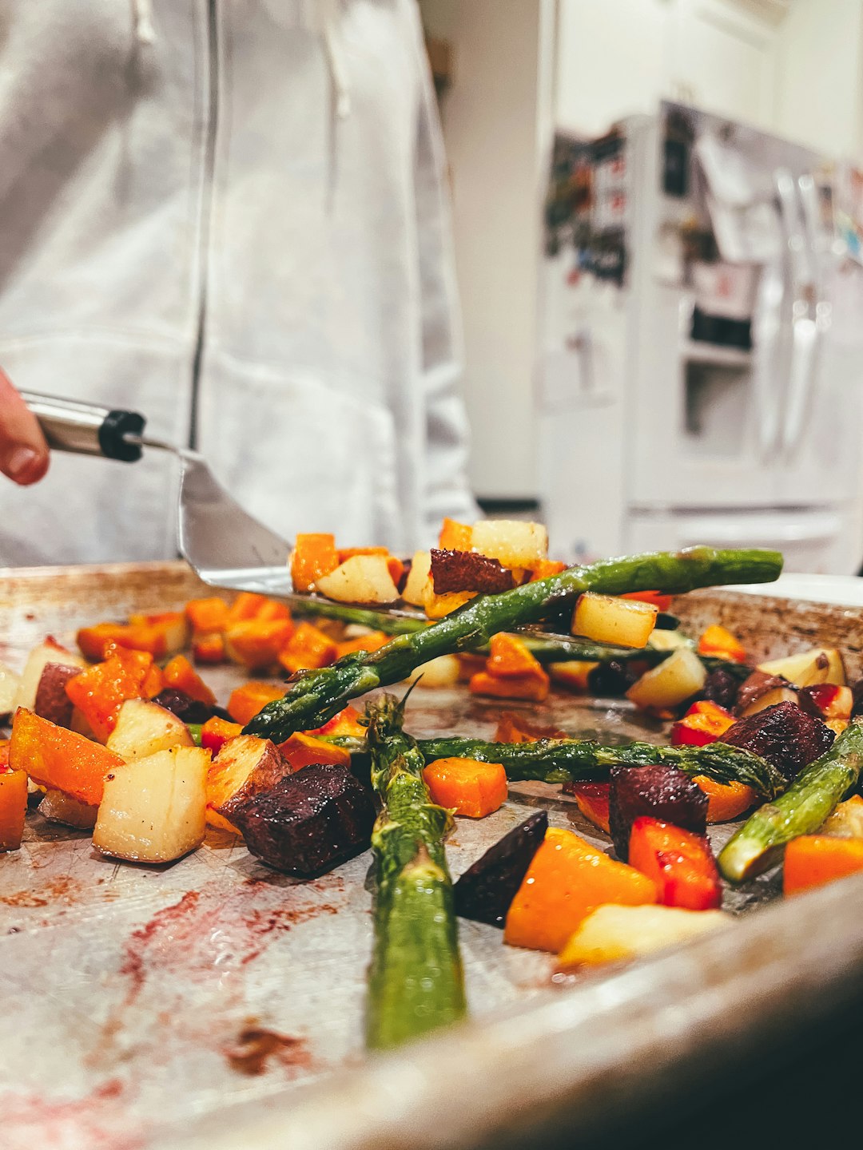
Judging by the image, how wide do you think the roasted beet chunk at (x=308, y=821) is? 0.025 m
Please tell me how long the diced potato at (x=637, y=932) is. 0.027 m
which is nearer, the diced potato at (x=637, y=932) or the asparagus spear at (x=499, y=616) the diced potato
Which is closer to the camera if you compare the metal spatula at (x=199, y=499) and the red bell pepper piece at (x=676, y=864)? the red bell pepper piece
Give me the depth of the roasted beet chunk at (x=308, y=821). 0.210 m
